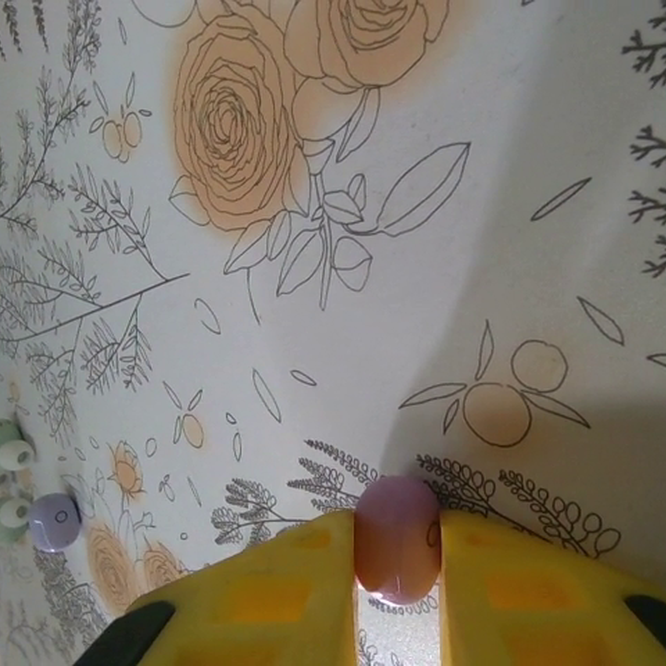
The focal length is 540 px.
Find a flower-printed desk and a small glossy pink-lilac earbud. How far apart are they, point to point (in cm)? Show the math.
Flower-printed desk: at (568, 208), depth ≈ 7.2 cm
Small glossy pink-lilac earbud: at (397, 548), depth ≈ 8.6 cm
Difference across the image ≈ 5.6 cm
Depth difference = 8.6 - 7.2 = 1.4 cm
Straight-line distance = √(difference across the image² + depth difference²) = √(5.6² + 1.4²) = 5.8 cm
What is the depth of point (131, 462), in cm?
16.8
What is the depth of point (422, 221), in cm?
8.6
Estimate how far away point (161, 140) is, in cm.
12.4
